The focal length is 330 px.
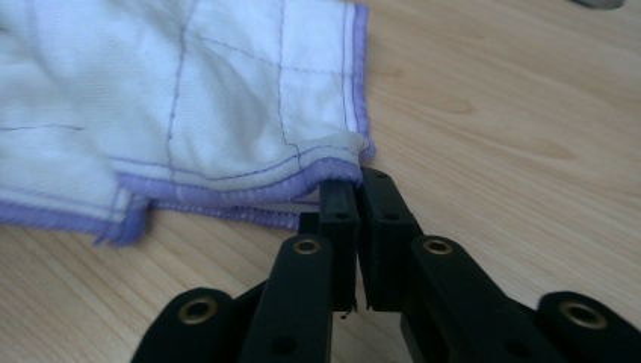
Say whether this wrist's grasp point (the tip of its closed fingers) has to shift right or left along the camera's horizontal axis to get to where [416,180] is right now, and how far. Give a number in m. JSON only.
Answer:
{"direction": "right", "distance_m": 0.034}

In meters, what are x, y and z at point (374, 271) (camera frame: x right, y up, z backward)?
(0.013, -0.021, -0.077)

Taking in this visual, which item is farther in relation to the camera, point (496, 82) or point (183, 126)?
point (496, 82)

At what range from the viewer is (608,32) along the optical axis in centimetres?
20.9

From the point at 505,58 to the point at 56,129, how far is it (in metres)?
0.227

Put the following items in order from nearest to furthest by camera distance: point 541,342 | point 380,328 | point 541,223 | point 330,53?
point 541,342 < point 380,328 < point 541,223 < point 330,53

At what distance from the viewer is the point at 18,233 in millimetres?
118

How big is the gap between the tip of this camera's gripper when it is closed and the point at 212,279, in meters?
0.056

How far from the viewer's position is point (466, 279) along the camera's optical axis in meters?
0.060

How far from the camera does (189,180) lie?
0.393 feet

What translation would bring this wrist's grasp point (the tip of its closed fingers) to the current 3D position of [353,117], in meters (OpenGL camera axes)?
(0.006, 0.036, -0.039)

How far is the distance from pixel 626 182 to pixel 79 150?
230 millimetres

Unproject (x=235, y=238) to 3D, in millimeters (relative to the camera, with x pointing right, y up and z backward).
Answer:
(-33, -22, -127)

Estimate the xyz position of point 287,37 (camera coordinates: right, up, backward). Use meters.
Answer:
(-0.016, 0.072, -0.164)

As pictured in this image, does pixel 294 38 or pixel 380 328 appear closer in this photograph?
pixel 380 328

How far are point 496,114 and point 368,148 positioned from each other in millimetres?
76

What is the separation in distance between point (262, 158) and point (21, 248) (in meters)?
0.098

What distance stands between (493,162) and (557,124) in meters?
0.047

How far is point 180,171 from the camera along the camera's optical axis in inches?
4.71

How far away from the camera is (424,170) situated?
5.80 inches

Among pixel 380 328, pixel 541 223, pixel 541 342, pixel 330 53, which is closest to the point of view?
pixel 541 342

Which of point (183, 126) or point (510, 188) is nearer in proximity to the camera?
point (183, 126)

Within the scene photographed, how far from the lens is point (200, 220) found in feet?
0.429

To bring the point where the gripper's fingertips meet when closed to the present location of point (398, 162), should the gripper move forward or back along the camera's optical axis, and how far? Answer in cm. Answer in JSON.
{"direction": "forward", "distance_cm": 3.7}

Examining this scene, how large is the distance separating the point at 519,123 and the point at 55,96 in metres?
0.212

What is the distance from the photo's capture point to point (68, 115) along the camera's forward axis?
0.429 feet

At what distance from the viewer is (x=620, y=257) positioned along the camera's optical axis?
5.07 inches
